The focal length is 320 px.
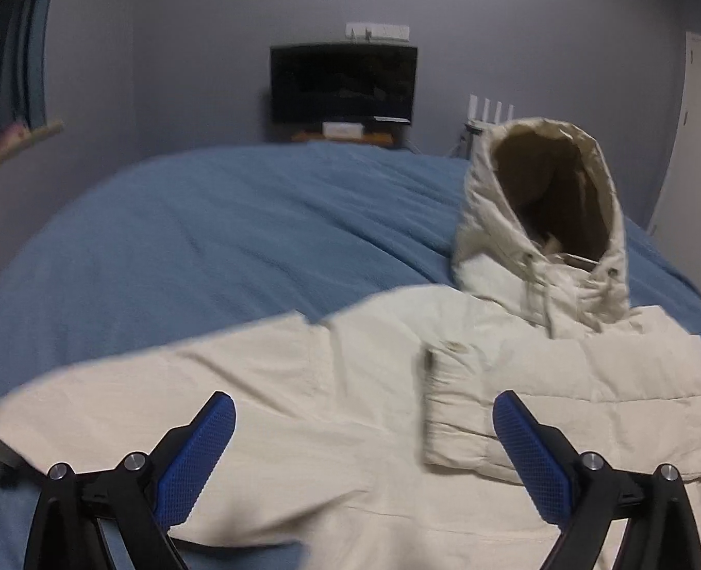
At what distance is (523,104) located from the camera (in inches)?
53.81

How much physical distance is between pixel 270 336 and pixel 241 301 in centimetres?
10.3

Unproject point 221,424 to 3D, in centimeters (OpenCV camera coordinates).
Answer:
(-4.3, 4.5, 9.2)

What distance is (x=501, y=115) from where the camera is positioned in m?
1.429

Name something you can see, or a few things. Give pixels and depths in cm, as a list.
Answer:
- cream hooded puffer jacket (365, 434): 21.7 cm
- dark monitor (345, 83): 136.1 cm
- blue blanket (185, 238): 46.6 cm

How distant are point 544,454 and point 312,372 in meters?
0.223

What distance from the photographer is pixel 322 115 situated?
1477 mm

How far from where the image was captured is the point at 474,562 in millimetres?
141

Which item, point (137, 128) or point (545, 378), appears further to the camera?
point (137, 128)

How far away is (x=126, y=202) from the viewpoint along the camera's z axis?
0.591m

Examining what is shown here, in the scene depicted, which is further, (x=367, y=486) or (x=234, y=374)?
(x=234, y=374)

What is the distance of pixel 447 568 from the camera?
0.456 feet

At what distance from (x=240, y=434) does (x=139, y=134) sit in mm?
2279

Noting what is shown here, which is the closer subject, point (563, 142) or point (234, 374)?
point (234, 374)

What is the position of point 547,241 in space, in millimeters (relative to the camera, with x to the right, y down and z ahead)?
(315, -76, 436)

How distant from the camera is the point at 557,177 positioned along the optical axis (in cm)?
40.0

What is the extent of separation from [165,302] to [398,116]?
1.497 m

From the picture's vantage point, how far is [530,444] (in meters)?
0.071
